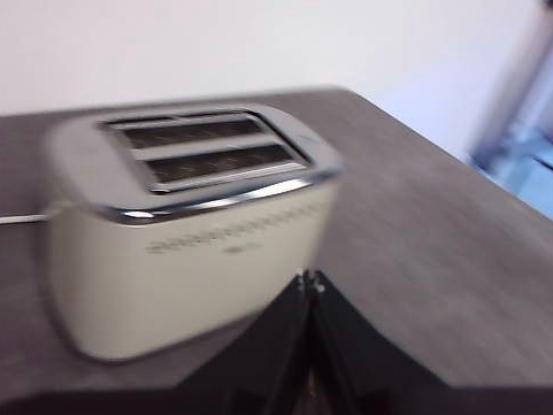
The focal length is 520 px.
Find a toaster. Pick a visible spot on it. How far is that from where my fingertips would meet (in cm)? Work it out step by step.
Where the fingertips would meet: at (309, 288), depth ~ 13.3 cm
Toaster: at (190, 212), depth ~ 39.3 cm
Ahead = object depth - fingertip depth = 39.3 - 13.3 = 26.0 cm
Right of the fingertips ~ -9.0 cm
Down from the fingertips ~ -0.5 cm
Straight-line distance = sqrt(ahead**2 + right**2 + down**2) = sqrt(26.0**2 + (-9.0)**2 + (-0.5)**2) = 27.5 cm
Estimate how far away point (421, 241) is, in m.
0.754
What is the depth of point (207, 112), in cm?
53.4
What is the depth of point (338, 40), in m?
1.127
